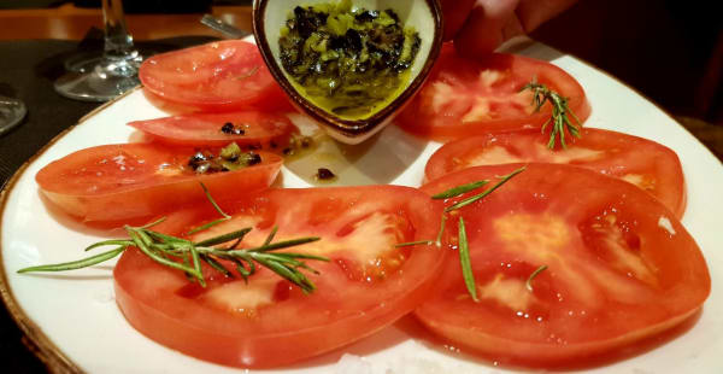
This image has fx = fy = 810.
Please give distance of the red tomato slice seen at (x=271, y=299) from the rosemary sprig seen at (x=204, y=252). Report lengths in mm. About 21 mm.
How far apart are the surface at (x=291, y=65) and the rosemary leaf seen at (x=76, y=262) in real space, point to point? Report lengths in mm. About 114 mm.
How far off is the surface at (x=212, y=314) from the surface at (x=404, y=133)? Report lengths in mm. About 133 mm.
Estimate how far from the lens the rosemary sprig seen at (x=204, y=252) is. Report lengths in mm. About 212 mm.
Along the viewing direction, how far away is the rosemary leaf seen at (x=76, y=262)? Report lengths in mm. About 225 mm.
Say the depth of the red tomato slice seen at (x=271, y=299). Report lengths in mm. About 211 mm.
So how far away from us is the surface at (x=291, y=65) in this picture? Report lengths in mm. About 302 mm.
